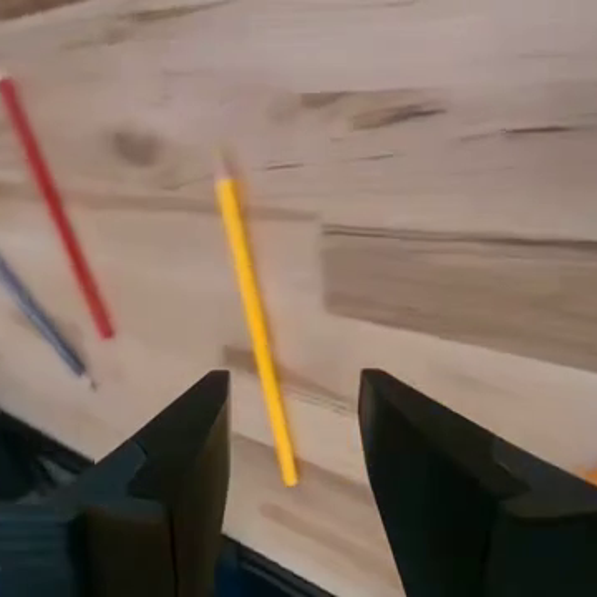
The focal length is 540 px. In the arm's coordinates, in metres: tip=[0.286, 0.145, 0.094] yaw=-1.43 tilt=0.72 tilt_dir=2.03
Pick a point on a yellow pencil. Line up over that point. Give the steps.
Yellow pencil: at (252, 310)
Spot straight below the gripper: (482, 230)
Offset right in the picture ≈ -0.088 m
Offset up in the picture ≈ -0.062 m
Picture right, in the arm's axes = (cos(yaw), sin(yaw)) = (cos(-1.43), sin(-1.43)) = (0.140, -0.990)
Picture up, in the arm's axes = (-sin(yaw), cos(yaw)) = (0.990, 0.140)
Move = offset right * picture right + offset up * picture up = -0.088 * (0.140, -0.990) + (-0.062) * (0.990, 0.140) = (-0.074, 0.078) m
Target = tip + move = (0.286, 0.145) + (-0.074, 0.078) = (0.212, 0.223) m
Distance to move = sqrt((-0.074)^2 + 0.078^2) = 0.108 m
Already lined up (within 0.02 m)? 0.108 >= 0.02, so no
